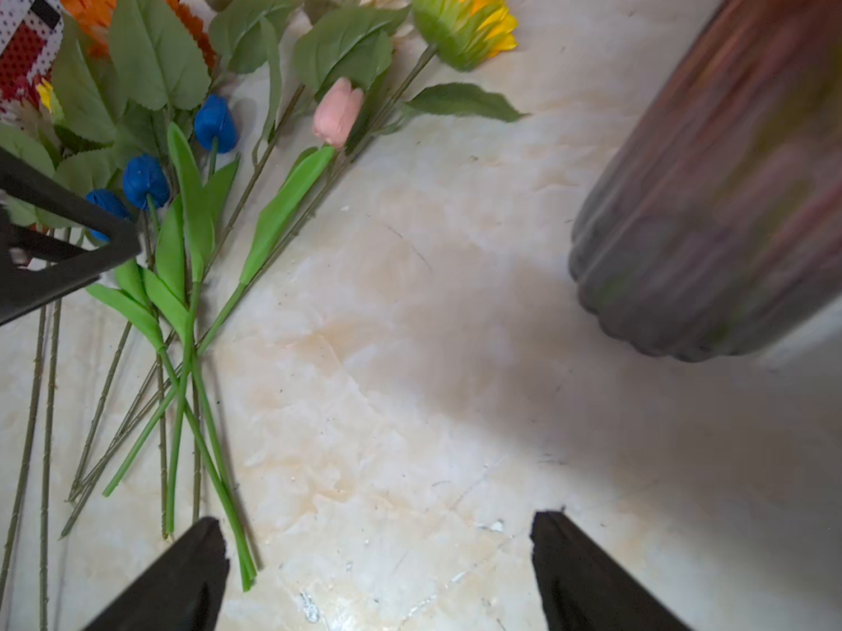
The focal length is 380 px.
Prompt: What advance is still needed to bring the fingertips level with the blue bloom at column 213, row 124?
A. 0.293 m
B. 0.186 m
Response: A

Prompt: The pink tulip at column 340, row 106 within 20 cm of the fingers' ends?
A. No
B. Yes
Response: A

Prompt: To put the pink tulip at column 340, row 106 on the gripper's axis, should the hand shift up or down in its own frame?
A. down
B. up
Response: B

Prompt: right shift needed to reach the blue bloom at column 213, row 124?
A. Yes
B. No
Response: B

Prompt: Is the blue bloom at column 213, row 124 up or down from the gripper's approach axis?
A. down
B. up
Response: B

